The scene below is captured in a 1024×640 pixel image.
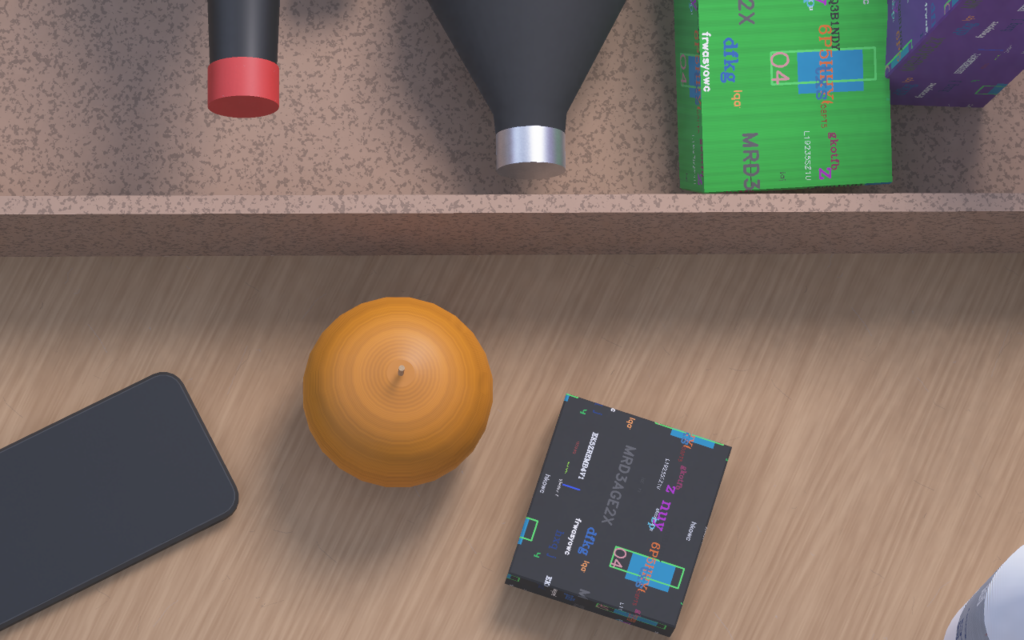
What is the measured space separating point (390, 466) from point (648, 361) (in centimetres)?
14.1

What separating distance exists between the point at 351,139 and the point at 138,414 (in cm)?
15.6

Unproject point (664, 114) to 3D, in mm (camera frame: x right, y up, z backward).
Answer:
(68, 91, -2030)

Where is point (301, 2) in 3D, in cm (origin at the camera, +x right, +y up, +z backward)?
(-9.4, 14.1, -203.2)

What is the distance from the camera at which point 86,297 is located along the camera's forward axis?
1999 millimetres

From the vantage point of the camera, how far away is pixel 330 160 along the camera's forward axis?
2017 millimetres

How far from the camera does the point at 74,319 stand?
1997 millimetres

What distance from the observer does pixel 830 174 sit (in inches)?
78.22

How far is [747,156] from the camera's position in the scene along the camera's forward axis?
197.6cm

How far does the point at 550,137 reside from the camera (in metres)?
1.966

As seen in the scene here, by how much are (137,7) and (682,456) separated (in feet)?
1.034

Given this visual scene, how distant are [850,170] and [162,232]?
0.982ft

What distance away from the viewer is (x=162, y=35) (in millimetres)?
2025

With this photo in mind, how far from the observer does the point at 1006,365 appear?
2.017 metres

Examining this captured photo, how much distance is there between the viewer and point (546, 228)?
1.969 m

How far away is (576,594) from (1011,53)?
11.68 inches

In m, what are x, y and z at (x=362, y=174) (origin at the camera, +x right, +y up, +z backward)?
(-0.066, 0.064, -2.016)

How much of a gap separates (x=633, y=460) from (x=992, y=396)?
0.167 metres
